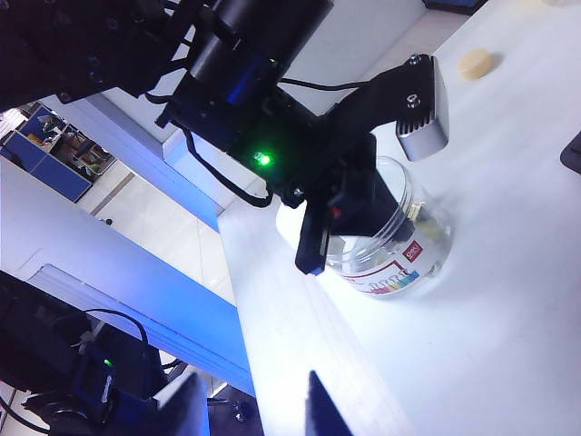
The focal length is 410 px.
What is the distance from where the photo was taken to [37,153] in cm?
463.0

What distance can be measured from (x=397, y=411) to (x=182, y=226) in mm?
2714

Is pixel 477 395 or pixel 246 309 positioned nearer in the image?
pixel 477 395

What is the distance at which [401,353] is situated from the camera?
29.8 cm

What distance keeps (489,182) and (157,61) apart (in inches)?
10.28

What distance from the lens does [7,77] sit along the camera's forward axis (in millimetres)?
228

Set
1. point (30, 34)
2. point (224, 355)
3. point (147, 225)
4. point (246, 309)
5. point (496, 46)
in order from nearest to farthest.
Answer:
point (30, 34)
point (496, 46)
point (246, 309)
point (224, 355)
point (147, 225)

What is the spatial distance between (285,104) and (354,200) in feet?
0.246

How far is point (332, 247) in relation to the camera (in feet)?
0.989

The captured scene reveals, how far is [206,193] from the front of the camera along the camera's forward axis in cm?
74.6

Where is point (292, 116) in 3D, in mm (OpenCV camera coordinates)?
(-2, -63, 261)

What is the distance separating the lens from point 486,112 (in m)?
0.383

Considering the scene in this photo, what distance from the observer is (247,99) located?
246 millimetres

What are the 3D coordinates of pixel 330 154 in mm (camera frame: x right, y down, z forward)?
(22, -39, 258)

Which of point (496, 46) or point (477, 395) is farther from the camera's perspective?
point (496, 46)

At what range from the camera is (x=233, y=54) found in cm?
22.6

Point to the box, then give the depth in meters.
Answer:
(399,242), 0.291 meters

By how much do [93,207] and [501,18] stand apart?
16.414 feet
